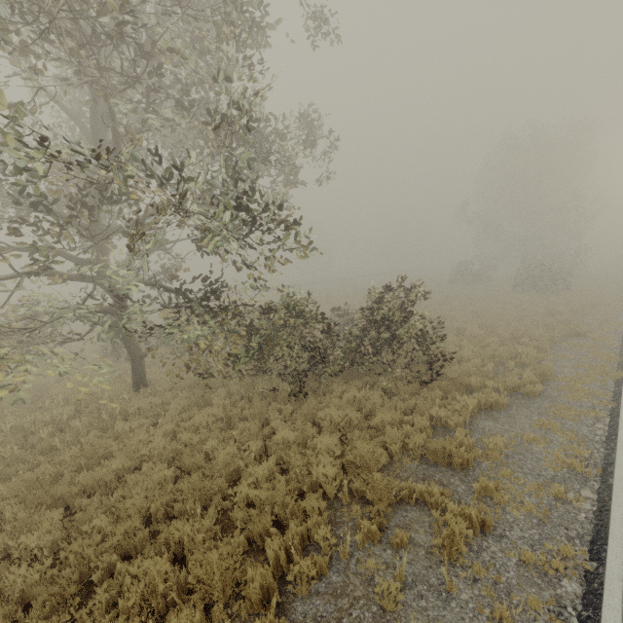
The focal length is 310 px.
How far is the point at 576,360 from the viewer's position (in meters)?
12.1

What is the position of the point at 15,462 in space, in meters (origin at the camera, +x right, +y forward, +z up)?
(-7.27, 7.64, -3.71)

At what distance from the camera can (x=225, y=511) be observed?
20.1 feet

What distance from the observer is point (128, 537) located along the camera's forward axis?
17.1ft

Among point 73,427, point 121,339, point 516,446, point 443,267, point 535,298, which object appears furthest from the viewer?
point 443,267

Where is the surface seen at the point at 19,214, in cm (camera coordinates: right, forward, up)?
(-992, 1060, 330)

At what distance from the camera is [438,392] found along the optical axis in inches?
376

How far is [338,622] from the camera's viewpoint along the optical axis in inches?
157

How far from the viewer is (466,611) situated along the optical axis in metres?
4.00

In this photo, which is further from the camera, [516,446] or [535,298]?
[535,298]

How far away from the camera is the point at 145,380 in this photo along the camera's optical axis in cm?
1142

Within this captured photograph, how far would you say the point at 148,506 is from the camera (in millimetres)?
5934

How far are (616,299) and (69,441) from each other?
32.9 m

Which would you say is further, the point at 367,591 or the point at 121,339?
the point at 121,339

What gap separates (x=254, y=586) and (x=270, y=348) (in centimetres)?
531

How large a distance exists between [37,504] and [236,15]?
10.8 metres

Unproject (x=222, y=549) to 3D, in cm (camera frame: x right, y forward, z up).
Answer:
(-139, 487, -372)

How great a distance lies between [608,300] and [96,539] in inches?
1236

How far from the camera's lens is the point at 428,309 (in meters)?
22.9

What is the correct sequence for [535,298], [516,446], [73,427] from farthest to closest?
[535,298] → [73,427] → [516,446]

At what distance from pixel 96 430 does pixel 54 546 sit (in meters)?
4.41

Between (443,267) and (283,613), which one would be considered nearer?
(283,613)
